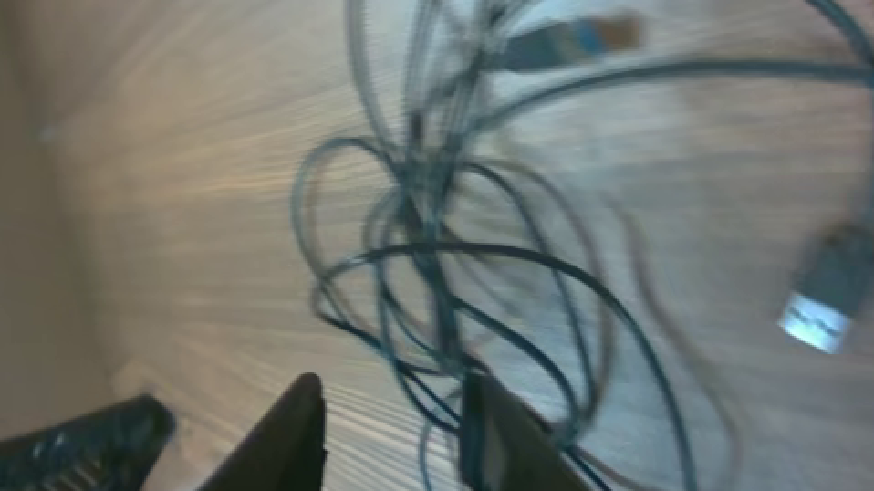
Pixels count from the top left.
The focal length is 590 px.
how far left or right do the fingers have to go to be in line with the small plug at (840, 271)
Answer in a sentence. The left/right gap between the gripper fingers and the small plug at (840, 271) measures 11.7 cm to the right.
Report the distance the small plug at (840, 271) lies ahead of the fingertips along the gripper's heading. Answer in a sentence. To be level with the small plug at (840, 271), the gripper must still advance 6.2 cm.
